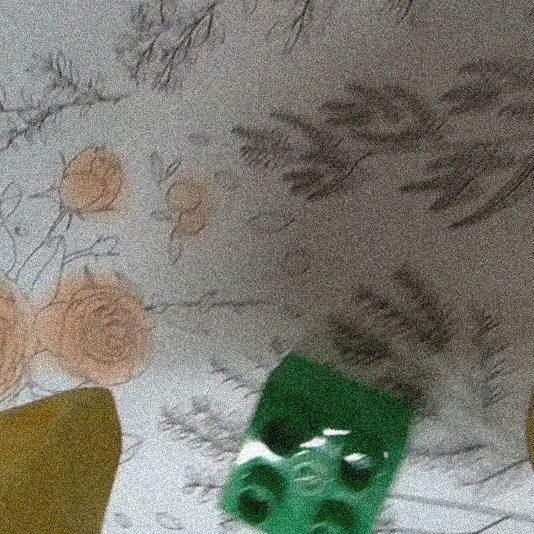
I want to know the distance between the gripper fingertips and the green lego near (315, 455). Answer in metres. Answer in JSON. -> {"estimate_m": 0.026}
